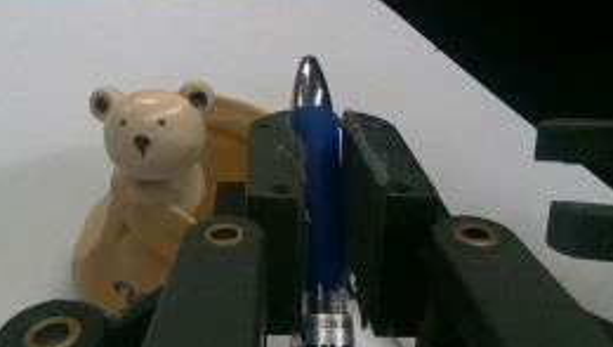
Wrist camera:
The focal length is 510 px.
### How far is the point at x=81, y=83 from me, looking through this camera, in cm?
27.5 cm

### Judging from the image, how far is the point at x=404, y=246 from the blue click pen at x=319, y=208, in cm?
2.1 cm

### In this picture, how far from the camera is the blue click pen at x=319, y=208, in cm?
9.4 cm

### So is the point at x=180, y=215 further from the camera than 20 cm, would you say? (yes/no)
no

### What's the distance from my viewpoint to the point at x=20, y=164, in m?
0.223 m

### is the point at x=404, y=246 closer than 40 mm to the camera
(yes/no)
no

